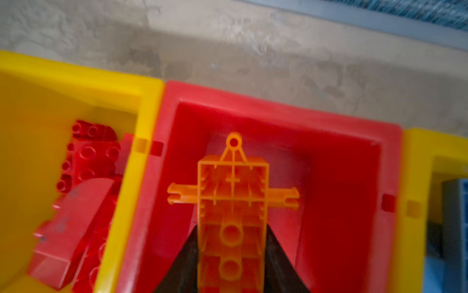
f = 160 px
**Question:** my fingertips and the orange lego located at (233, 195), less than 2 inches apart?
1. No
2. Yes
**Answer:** 2

